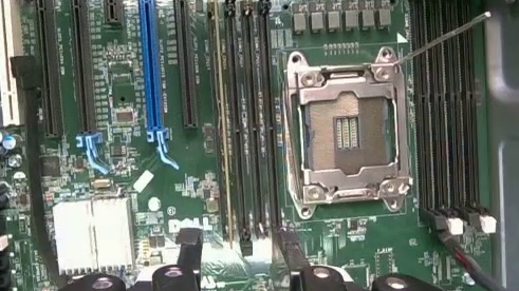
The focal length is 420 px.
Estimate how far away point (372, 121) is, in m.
0.255
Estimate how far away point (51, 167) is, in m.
0.252
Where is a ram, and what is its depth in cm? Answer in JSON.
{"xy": [224, 127], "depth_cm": 25.1}
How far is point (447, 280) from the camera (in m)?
0.264
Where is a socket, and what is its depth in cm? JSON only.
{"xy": [347, 129], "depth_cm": 25.5}
